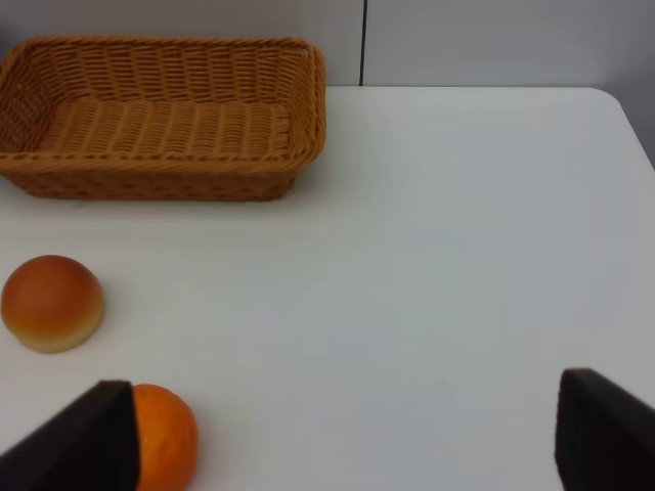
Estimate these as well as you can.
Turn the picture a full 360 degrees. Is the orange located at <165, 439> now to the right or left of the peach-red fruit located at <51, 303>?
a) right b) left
a
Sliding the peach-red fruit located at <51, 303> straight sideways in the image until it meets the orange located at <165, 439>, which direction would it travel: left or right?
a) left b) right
b
